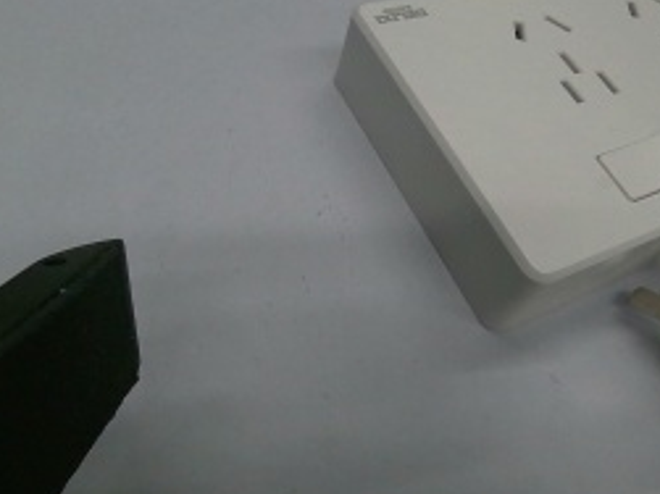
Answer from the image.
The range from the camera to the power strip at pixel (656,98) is 0.14 m.
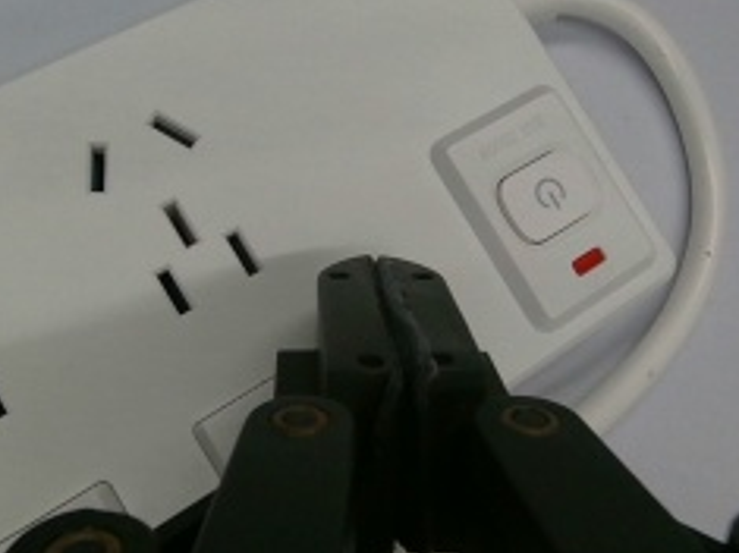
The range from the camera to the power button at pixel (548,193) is 0.12 m.
